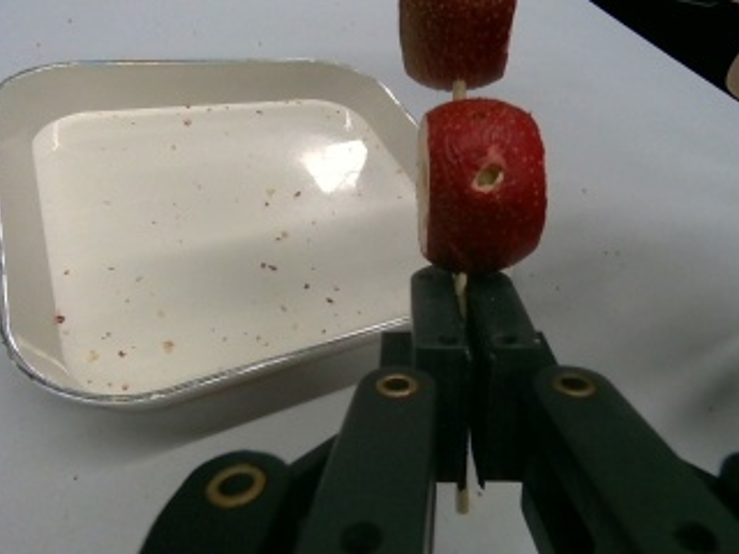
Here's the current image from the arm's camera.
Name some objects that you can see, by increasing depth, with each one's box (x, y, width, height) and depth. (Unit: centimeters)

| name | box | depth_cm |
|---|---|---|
| red fruit piece | [418, 99, 129, 176] | 9.8 |
| red fruit piece | [400, 0, 117, 90] | 10.8 |

